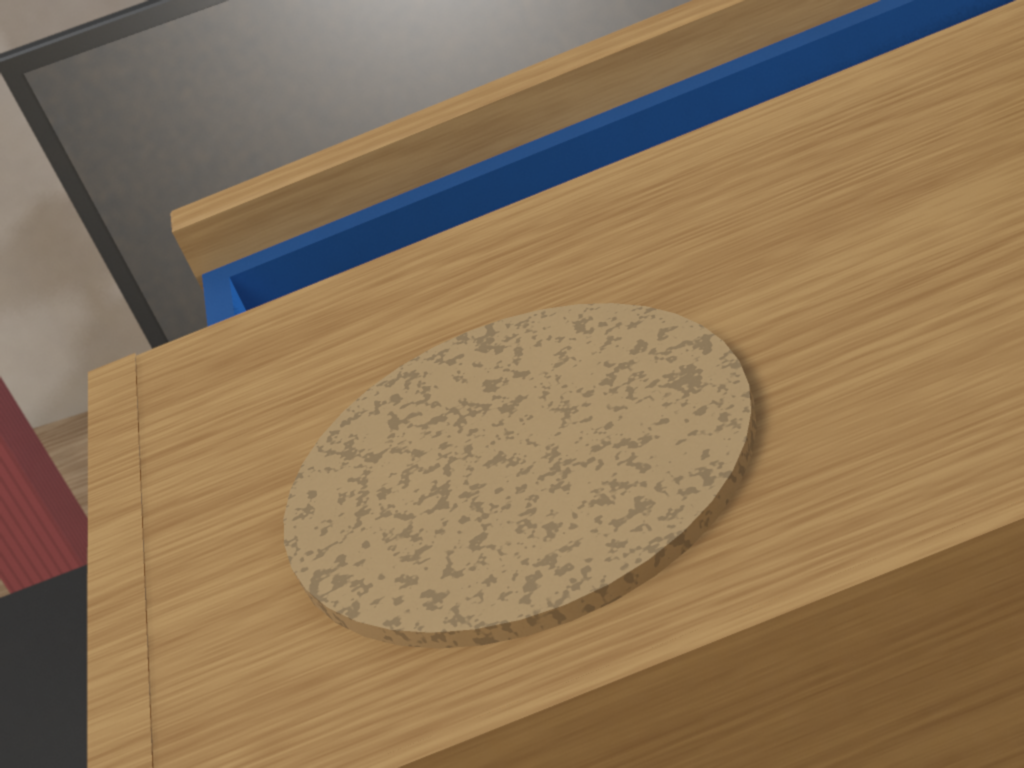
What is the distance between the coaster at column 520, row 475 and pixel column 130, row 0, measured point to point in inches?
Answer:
97.8
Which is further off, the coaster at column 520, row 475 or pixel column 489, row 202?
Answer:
pixel column 489, row 202
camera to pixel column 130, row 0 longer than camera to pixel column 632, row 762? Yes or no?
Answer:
Yes.
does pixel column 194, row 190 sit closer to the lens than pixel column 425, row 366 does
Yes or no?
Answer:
No.
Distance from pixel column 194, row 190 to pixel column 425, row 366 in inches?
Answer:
17.5
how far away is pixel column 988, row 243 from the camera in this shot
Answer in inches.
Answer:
14.1
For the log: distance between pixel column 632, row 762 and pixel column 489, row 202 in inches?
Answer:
9.7
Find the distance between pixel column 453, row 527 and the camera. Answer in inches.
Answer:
13.2
